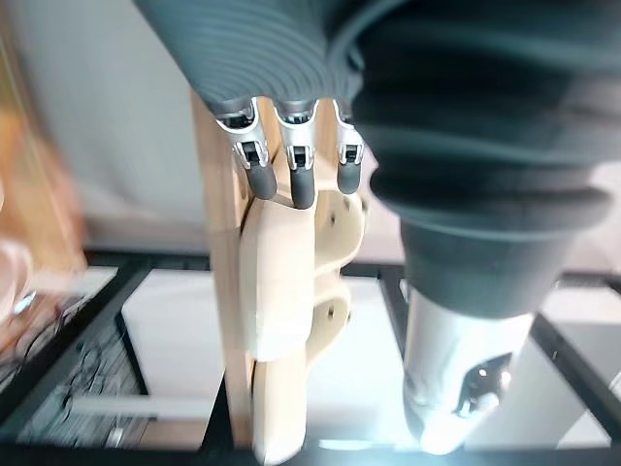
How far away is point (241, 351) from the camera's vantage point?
5.17 inches

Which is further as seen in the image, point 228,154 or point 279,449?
point 279,449

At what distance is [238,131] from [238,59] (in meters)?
0.03

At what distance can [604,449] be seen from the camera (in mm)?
204

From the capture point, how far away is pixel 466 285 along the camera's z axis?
0.198ft

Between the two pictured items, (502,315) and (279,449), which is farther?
(279,449)

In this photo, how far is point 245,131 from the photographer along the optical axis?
92 mm

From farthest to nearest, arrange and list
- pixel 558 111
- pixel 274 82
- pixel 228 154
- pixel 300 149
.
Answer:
pixel 300 149, pixel 228 154, pixel 274 82, pixel 558 111

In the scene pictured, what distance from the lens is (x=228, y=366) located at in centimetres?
13.4

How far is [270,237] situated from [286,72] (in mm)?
65

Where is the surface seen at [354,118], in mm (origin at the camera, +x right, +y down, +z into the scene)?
(7, -26, 62)

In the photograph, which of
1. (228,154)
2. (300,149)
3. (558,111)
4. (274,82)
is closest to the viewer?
(558,111)

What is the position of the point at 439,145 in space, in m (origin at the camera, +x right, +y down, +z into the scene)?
(0.021, -0.017, 0.052)

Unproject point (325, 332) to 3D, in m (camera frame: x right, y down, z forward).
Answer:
(0.005, 0.083, 0.264)

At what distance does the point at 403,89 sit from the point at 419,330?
0.05 meters

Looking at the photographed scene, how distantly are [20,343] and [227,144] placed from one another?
1.085ft

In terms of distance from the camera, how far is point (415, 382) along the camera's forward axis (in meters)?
0.08

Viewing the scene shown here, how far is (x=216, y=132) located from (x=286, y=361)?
110 mm

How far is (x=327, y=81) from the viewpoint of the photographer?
0.210 ft

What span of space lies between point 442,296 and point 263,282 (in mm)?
74

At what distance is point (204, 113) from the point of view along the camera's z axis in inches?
3.42

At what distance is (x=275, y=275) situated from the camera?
4.77 inches

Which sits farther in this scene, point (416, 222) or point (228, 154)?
point (228, 154)
